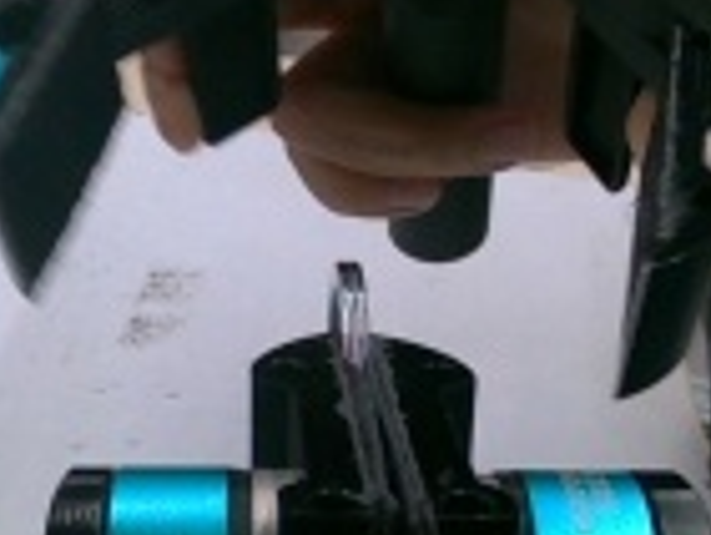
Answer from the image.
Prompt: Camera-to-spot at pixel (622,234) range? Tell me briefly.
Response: Looks like 529 millimetres.

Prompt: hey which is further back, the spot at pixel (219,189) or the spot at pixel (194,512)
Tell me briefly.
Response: It's the spot at pixel (219,189).

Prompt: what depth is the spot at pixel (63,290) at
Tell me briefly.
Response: 434 millimetres or so.

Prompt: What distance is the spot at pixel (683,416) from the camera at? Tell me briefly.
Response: The camera is 434 millimetres from the spot at pixel (683,416).

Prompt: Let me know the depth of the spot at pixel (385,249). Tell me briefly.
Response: That's 489 millimetres.

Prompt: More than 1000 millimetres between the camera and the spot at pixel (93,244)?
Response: No.

